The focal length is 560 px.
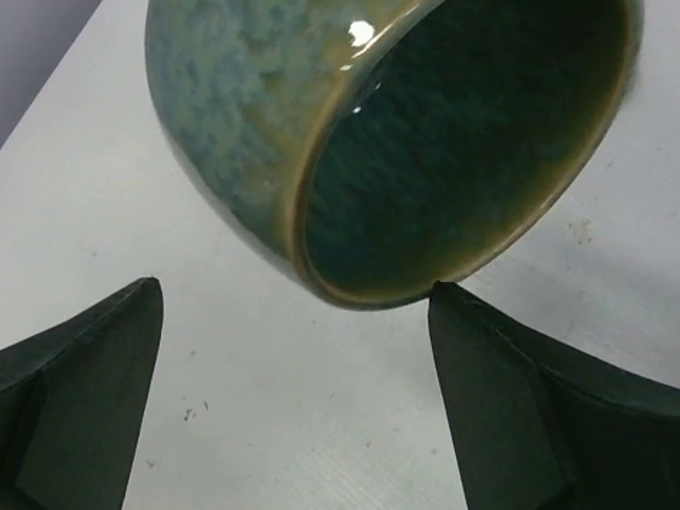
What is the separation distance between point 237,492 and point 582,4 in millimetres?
342

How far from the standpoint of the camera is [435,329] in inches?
5.86

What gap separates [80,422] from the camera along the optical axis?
0.094 metres

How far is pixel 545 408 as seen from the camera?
8.4 cm

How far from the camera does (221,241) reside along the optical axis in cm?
42.1

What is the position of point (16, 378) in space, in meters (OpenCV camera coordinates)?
(-0.047, 0.018, 0.079)

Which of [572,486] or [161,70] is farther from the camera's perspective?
[161,70]

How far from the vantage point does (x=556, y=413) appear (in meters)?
0.080

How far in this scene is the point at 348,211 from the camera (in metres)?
0.153

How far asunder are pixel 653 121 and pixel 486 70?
238 millimetres

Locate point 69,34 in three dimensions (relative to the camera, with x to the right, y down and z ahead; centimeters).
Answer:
(-30.4, -24.7, 59.6)

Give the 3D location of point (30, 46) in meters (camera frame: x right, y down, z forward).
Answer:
(-0.334, -0.225, 0.571)

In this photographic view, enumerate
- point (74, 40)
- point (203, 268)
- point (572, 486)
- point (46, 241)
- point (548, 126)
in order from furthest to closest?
point (74, 40) > point (46, 241) > point (203, 268) > point (548, 126) > point (572, 486)

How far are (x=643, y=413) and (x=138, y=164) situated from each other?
0.471 metres

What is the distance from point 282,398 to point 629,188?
24.6cm

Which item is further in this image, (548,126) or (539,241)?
(539,241)

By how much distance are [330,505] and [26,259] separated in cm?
35.1

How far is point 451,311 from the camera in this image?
0.133 meters

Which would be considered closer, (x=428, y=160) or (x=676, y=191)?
(x=428, y=160)

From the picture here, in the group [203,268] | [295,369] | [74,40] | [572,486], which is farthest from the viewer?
[74,40]

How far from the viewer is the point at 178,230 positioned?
43.9 centimetres

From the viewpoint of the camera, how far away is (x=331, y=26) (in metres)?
0.085

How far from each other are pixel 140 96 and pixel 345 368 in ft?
1.043
